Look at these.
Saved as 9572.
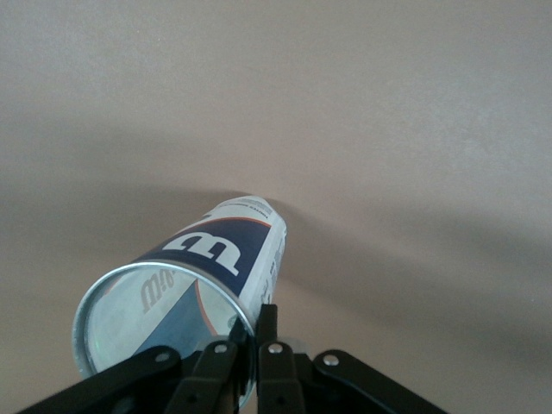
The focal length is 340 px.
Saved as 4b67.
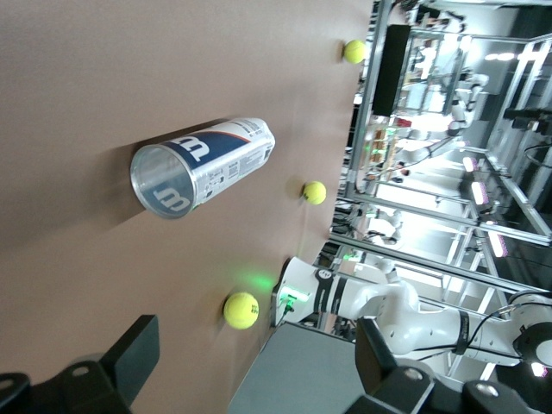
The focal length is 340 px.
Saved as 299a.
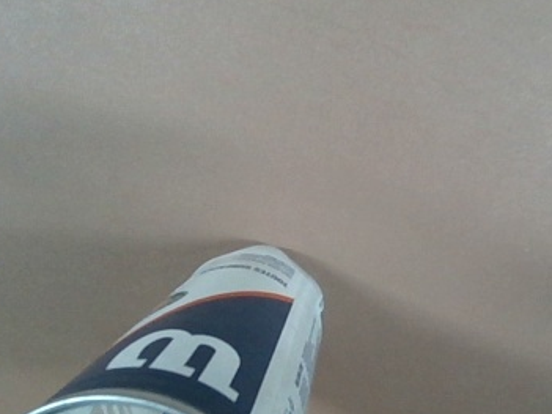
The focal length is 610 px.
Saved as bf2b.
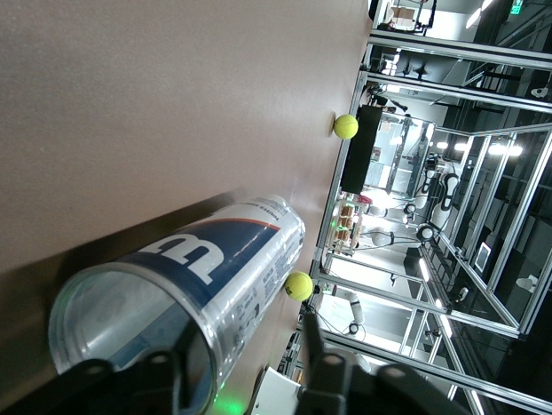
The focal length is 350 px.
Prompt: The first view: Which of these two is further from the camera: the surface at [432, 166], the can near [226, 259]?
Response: surface at [432, 166]

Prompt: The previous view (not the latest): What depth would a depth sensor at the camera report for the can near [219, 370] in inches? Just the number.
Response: 6.9

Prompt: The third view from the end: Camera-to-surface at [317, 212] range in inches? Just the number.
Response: 49.5

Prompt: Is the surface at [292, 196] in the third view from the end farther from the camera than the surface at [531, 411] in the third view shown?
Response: Yep.

